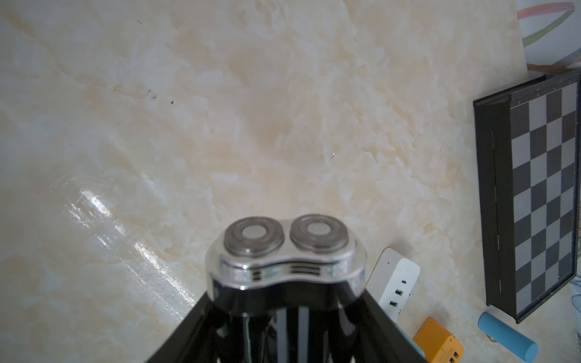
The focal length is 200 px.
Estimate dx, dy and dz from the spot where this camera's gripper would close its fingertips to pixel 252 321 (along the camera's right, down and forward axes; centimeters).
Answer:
(-1.1, -0.9, -3.3)

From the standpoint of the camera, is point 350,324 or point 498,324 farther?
point 498,324

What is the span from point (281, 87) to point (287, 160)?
6.5 centimetres

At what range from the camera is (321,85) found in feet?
0.67

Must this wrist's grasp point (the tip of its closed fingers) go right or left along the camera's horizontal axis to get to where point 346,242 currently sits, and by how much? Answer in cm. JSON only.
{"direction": "right", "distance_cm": 1.9}

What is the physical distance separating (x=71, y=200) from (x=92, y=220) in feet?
0.07

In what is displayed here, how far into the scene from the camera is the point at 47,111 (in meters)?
0.14

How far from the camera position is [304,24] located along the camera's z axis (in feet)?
0.63

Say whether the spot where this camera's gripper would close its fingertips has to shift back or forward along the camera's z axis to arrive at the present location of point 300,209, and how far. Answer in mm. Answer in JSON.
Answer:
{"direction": "forward", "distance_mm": 119}

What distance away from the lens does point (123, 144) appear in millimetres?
160

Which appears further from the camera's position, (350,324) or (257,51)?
(257,51)

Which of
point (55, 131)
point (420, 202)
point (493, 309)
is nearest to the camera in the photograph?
point (55, 131)

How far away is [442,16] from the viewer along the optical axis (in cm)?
24.0

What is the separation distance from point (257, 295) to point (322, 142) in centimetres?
17.2

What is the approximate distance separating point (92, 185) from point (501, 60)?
0.49m

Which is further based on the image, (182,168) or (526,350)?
(526,350)

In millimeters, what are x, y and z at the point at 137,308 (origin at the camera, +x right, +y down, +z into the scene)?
(-131, 108, 178)

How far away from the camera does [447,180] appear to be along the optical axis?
27.5cm

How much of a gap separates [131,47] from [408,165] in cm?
29.6

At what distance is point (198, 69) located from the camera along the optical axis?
0.558ft

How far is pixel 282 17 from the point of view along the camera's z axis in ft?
0.61

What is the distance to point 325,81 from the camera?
206 mm

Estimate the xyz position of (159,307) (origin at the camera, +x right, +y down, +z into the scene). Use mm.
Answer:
(-115, 110, 183)

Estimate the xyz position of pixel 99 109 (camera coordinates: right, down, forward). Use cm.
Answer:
(-14.2, -4.8, 15.3)

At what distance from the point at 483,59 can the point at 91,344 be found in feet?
1.69

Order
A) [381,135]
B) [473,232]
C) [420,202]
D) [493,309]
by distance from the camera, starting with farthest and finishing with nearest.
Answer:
[493,309] > [473,232] > [420,202] > [381,135]

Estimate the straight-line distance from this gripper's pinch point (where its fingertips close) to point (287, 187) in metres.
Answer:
0.12
